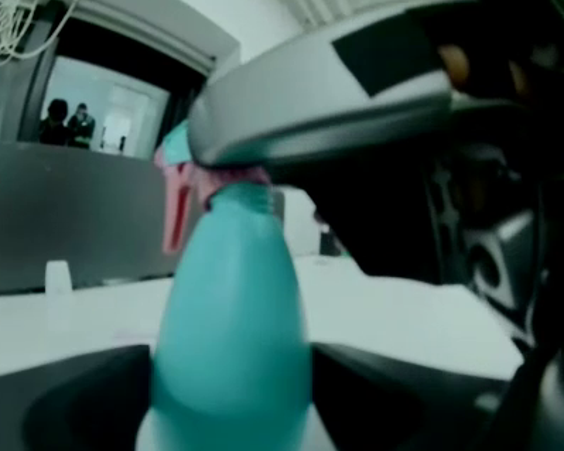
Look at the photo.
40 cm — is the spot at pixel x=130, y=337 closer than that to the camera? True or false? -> true
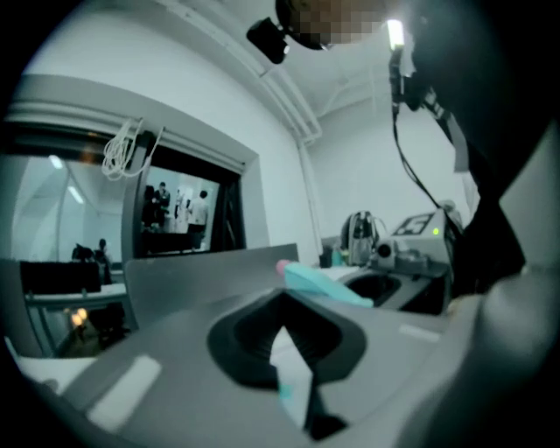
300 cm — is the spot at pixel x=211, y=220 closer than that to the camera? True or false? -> true
